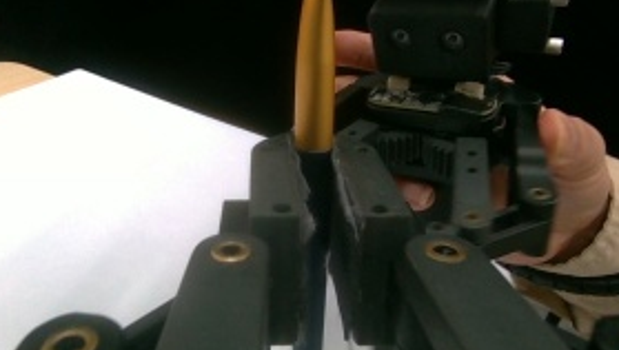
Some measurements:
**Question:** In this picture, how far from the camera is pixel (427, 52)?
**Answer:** 196mm

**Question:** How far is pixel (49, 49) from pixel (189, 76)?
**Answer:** 445mm

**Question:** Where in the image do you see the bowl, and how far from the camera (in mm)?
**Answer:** The camera can't see the bowl from here.

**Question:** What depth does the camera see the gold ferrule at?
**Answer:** 98mm

